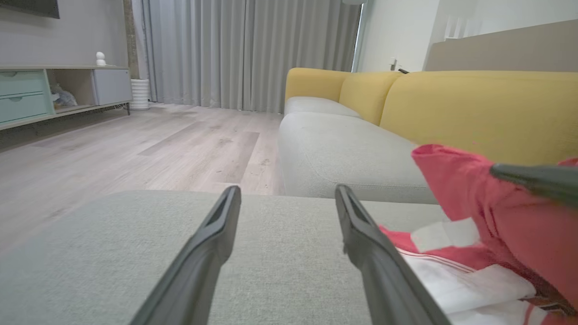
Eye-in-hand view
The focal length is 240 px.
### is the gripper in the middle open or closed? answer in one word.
open

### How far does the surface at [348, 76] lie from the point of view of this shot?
Roughly 2.60 m

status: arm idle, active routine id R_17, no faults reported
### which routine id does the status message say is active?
it's R_17

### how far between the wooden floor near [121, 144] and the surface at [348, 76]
Roughly 2.21 m

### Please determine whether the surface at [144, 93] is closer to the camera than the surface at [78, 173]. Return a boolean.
False

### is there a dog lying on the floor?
no, there's no dog

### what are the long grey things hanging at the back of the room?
those are curtains.

